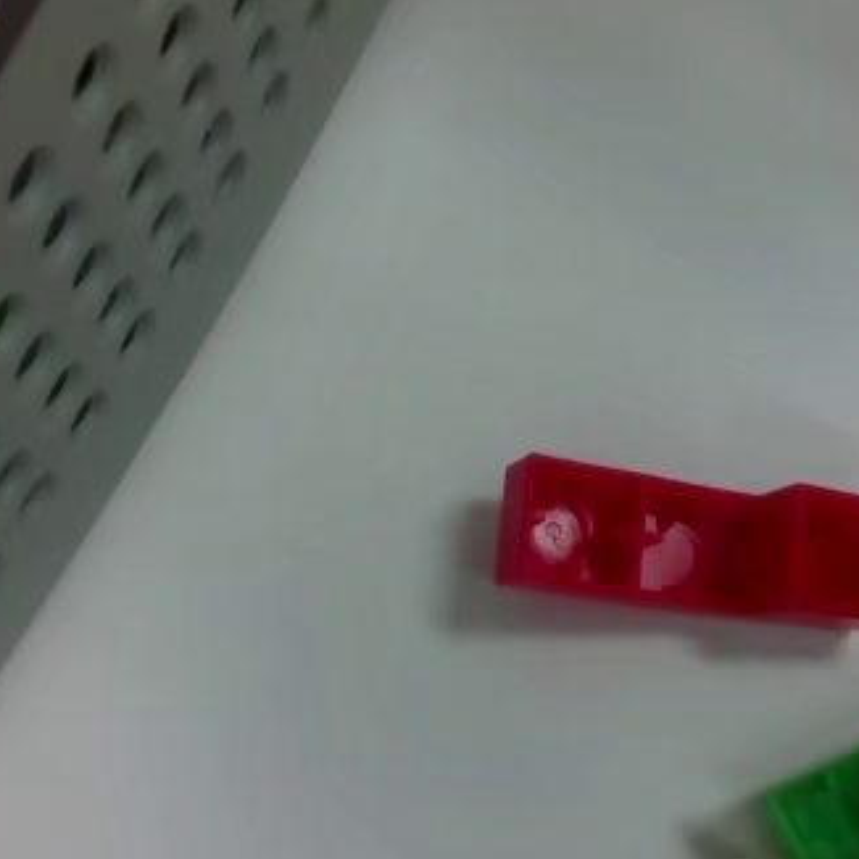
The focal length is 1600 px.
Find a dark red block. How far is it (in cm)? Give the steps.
Pixel: (802, 554)
Endpoints: (695, 612), (710, 489)
Span in the image = √((710 - 695)² + (612 - 489)²) = 124 px
Real span ≈ 1.6 cm
Depth = focal length × real span / span in the image = 1600 × 1.6 / 124 = 20.6 cm
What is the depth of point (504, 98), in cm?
21.5
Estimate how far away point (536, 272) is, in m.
0.211
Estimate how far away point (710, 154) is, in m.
0.213
